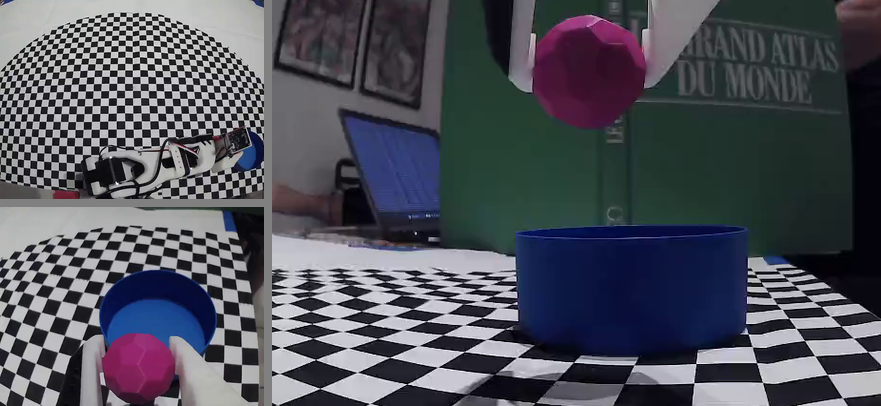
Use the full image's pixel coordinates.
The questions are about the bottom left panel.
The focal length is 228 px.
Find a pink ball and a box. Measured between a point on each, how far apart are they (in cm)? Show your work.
Pink ball: at (138, 368), depth ≈ 9.4 cm
Box: at (159, 306), depth ≈ 24.5 cm
Difference in the image plane ≈ 3.0 cm
Depth difference = 24.5 - 9.4 = 15.1 cm
Straight-line distance = √(difference in the image plane² + depth difference²) = √(3.0² + 15.1²) = 15.4 cm
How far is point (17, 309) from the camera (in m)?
0.23
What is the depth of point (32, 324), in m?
0.22
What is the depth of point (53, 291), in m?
0.25
